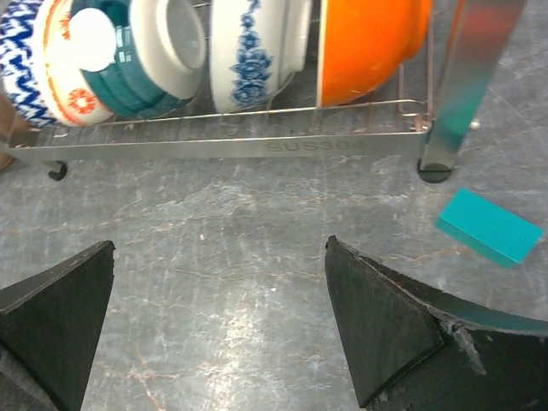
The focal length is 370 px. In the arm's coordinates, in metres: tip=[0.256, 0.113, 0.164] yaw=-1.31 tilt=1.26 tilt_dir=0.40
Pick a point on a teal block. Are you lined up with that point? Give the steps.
Teal block: at (500, 235)
Where the gripper would land if it went straight down: (299, 291)
Offset right in the image: about 0.130 m
Offset up in the image: about 0.024 m
Image right, in the arm's axes = (cos(yaw), sin(yaw)) = (cos(-1.31), sin(-1.31)) = (0.258, -0.966)
Image up, in the arm's axes = (-sin(yaw), cos(yaw)) = (0.966, 0.258)
Move = offset right * image right + offset up * image up = 0.130 * (0.258, -0.966) + 0.024 * (0.966, 0.258) = (0.057, -0.119) m
Target = tip + move = (0.256, 0.113) + (0.057, -0.119) = (0.313, -0.006) m
Distance to move = sqrt(0.057^2 + (-0.119)^2) = 0.132 m
Lined up (within 0.02 m)? 0.132 >= 0.02, so no
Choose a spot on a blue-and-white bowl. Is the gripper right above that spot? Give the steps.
Blue-and-white bowl: at (19, 55)
Where the gripper would land if it went straight down: (299, 291)
Offset right in the image: about -0.180 m
Offset up in the image: about 0.175 m
Image right, in the arm's axes = (cos(yaw), sin(yaw)) = (cos(-1.31), sin(-1.31)) = (0.258, -0.966)
Image up, in the arm's axes = (-sin(yaw), cos(yaw)) = (0.966, 0.258)
Move = offset right * image right + offset up * image up = -0.180 * (0.258, -0.966) + 0.175 * (0.966, 0.258) = (0.123, 0.219) m
Target = tip + move = (0.256, 0.113) + (0.123, 0.219) = (0.379, 0.332) m
Distance to move = sqrt(0.123^2 + 0.219^2) = 0.251 m
Lined up (within 0.02 m)? 0.251 >= 0.02, so no
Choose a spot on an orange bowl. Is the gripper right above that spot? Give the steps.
Orange bowl: at (374, 30)
Where the gripper would land if it went straight down: (299, 291)
Offset right in the image: about 0.074 m
Offset up in the image: about 0.118 m
Image right, in the arm's axes = (cos(yaw), sin(yaw)) = (cos(-1.31), sin(-1.31)) = (0.258, -0.966)
Image up, in the arm's axes = (-sin(yaw), cos(yaw)) = (0.966, 0.258)
Move = offset right * image right + offset up * image up = 0.074 * (0.258, -0.966) + 0.118 * (0.966, 0.258) = (0.133, -0.041) m
Target = tip + move = (0.256, 0.113) + (0.133, -0.041) = (0.389, 0.072) m
Distance to move = sqrt(0.133^2 + (-0.041)^2) = 0.139 m
Lined up (within 0.02 m)? 0.139 >= 0.02, so no
